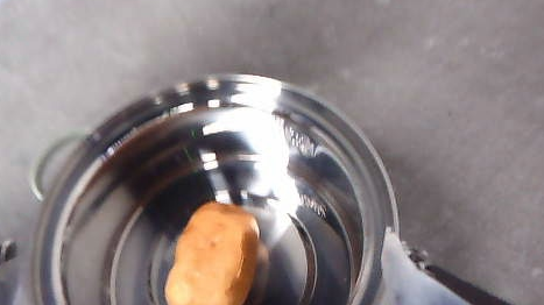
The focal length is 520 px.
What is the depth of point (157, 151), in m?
0.418
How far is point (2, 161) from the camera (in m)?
0.579
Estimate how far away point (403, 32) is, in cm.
54.4
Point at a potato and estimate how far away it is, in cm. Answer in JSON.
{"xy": [214, 263], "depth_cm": 35.4}
